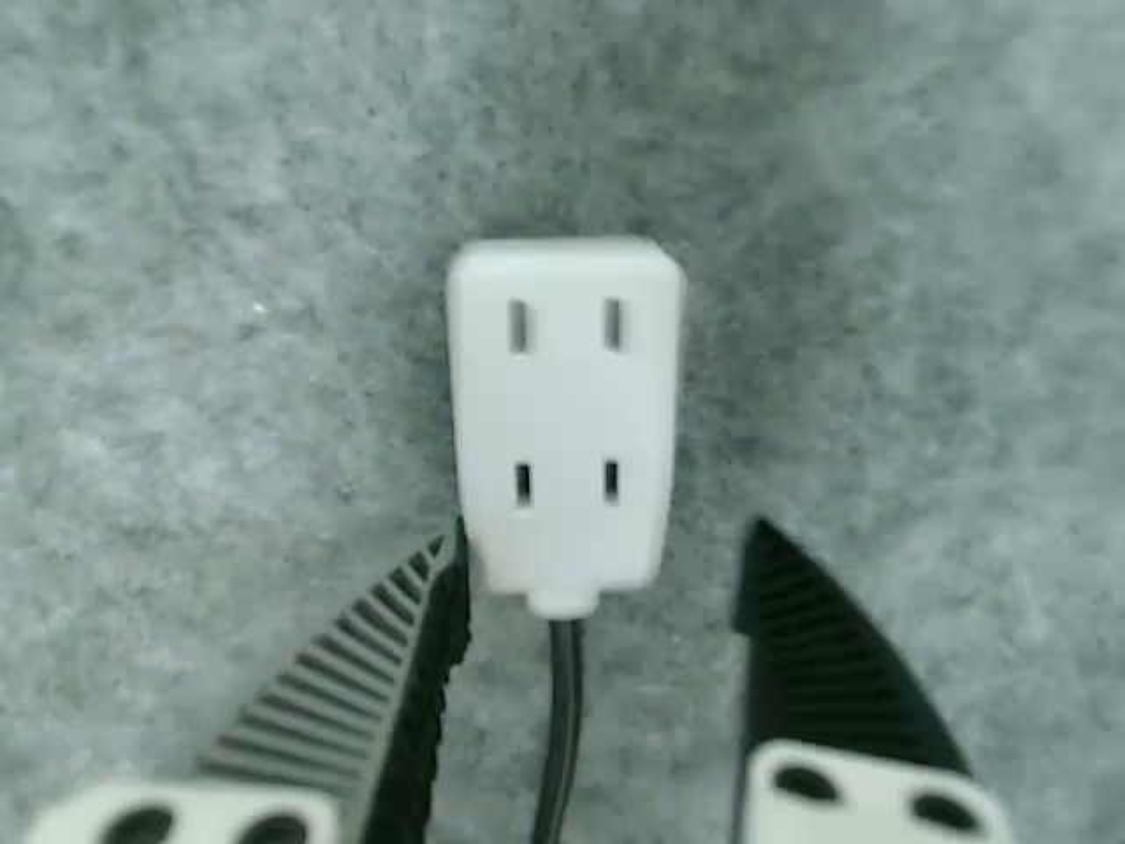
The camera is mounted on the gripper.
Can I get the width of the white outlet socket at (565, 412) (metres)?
0.031

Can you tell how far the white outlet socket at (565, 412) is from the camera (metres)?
0.108

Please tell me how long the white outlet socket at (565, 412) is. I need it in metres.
0.057

